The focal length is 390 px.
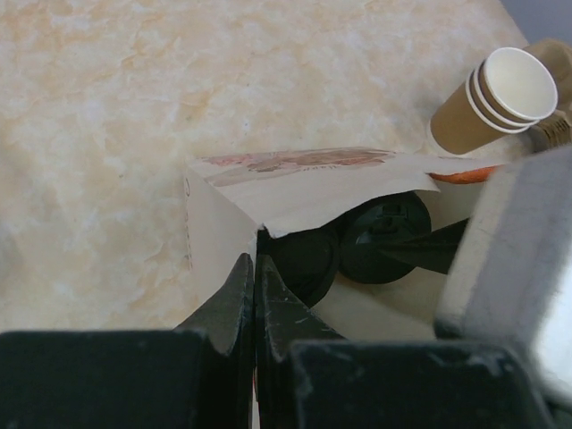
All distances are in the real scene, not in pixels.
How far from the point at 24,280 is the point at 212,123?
0.25 metres

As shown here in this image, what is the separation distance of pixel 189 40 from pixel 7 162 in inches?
9.68

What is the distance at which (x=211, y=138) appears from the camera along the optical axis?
16.95 inches

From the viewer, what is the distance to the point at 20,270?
1.104 feet

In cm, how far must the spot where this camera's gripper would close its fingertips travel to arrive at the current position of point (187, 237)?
25.6

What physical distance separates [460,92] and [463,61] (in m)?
0.17

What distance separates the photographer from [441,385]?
32 millimetres

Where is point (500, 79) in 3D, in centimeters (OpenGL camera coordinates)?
(22.2, 14.1, -41.8)

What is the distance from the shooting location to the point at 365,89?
51.4 cm

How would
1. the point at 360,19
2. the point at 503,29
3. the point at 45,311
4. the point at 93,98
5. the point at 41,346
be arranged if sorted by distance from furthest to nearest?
1. the point at 503,29
2. the point at 360,19
3. the point at 93,98
4. the point at 45,311
5. the point at 41,346

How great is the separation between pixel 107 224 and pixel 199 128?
146 mm

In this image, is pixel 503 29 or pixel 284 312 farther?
pixel 503 29

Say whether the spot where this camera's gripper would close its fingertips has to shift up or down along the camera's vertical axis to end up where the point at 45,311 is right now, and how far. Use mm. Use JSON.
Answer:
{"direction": "down", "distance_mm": 69}

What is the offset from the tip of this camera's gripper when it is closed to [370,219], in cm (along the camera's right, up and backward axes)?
(7.7, 1.5, -15.9)

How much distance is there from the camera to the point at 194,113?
1.421 ft

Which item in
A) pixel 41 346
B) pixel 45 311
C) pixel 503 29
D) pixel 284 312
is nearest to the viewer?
pixel 41 346

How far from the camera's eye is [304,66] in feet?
1.63

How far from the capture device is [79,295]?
1.134ft

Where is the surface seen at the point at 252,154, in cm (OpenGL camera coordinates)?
(-3.9, 6.8, -43.6)

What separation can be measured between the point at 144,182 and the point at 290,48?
0.26m

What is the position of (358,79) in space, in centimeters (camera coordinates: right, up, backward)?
(9.5, 17.8, -51.6)

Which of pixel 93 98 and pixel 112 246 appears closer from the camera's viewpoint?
pixel 112 246

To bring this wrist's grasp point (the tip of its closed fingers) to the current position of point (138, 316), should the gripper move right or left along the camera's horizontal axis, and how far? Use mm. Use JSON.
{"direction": "left", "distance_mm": 129}

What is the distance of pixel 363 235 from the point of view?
0.31m

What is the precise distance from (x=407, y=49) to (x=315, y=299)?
420mm

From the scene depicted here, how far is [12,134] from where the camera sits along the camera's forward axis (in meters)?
0.37

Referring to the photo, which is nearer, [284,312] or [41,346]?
[41,346]
